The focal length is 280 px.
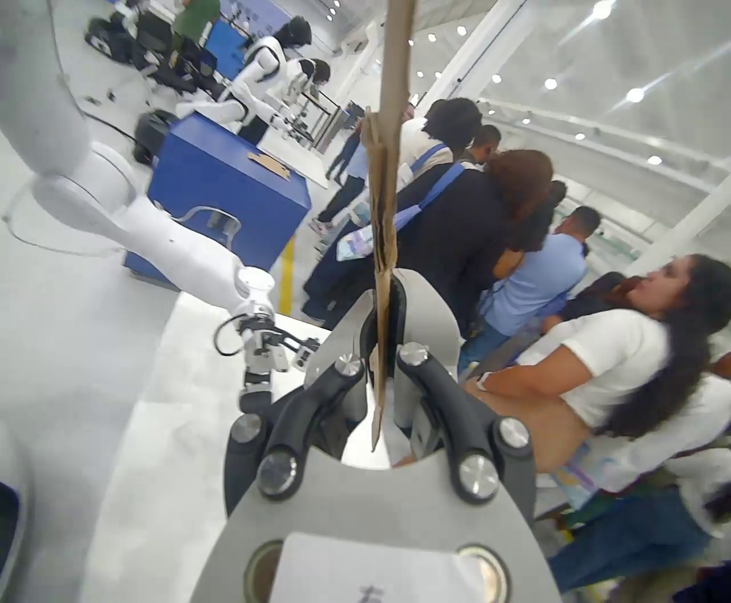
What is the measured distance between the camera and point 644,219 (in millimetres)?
3107

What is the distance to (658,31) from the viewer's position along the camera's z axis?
2679 millimetres

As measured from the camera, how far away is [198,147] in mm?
1039

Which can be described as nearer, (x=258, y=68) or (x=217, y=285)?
(x=217, y=285)

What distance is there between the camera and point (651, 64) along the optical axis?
293.3 cm

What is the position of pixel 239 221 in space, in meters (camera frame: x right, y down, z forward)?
(-0.668, -0.297, 1.258)

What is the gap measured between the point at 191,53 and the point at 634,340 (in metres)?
3.96

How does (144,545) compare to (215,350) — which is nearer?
(144,545)

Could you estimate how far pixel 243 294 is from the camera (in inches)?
20.71

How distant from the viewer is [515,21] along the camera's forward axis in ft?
11.10

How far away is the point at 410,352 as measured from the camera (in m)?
0.09

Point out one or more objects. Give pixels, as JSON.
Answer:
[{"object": "cardboard", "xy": [383, 172]}]

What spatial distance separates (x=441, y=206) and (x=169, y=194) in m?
1.15

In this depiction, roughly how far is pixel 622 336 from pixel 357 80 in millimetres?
6282

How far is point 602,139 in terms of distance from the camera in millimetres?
3825

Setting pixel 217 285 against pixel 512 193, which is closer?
pixel 217 285

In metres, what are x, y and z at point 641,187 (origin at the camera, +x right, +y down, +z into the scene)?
(3.157, -1.177, 3.276)

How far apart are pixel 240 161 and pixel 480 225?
110.2cm
